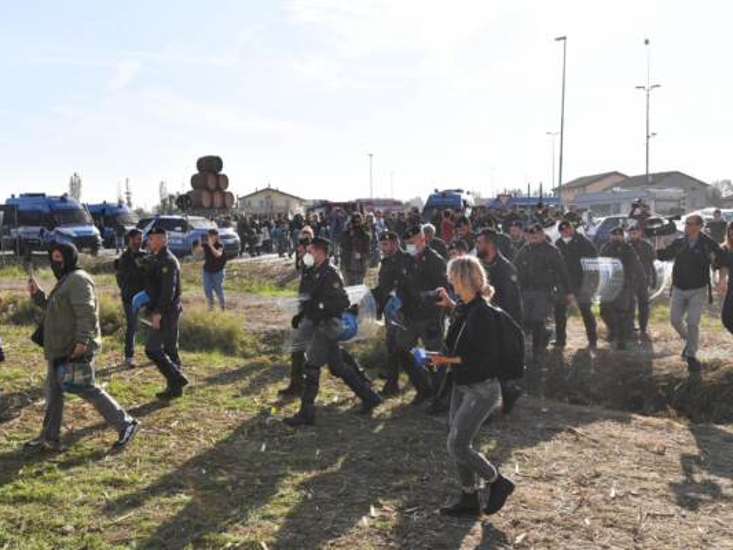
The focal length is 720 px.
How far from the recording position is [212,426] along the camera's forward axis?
286 inches

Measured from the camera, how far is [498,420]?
298 inches

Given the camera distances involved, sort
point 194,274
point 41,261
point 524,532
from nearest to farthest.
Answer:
point 524,532 < point 194,274 < point 41,261

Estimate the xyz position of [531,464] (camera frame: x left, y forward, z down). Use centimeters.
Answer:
(-143, 627, 163)

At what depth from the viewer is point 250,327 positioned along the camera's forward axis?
1281cm

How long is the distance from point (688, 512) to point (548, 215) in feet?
53.3

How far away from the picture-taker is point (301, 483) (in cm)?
581

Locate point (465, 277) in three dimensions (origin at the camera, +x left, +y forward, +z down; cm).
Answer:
(-67, 488, 1)

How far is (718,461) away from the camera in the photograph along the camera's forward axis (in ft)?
21.2

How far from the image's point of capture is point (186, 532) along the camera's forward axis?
4.87 meters

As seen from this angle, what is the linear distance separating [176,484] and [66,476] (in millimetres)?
910

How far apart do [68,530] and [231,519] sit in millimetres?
1097

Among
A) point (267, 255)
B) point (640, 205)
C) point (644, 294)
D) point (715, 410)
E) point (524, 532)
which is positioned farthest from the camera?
point (267, 255)

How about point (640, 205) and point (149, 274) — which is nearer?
point (149, 274)

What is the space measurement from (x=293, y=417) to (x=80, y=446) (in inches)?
79.8

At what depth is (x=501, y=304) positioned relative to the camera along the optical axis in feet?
25.7

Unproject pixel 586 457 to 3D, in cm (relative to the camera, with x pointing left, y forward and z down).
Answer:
(-197, 649, 163)

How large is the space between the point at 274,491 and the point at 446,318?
3.20 meters

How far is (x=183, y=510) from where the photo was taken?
5.22 meters

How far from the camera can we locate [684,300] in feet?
29.4

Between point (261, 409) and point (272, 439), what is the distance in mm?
1082

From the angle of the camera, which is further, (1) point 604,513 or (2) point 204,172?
(2) point 204,172

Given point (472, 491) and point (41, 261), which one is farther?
point (41, 261)
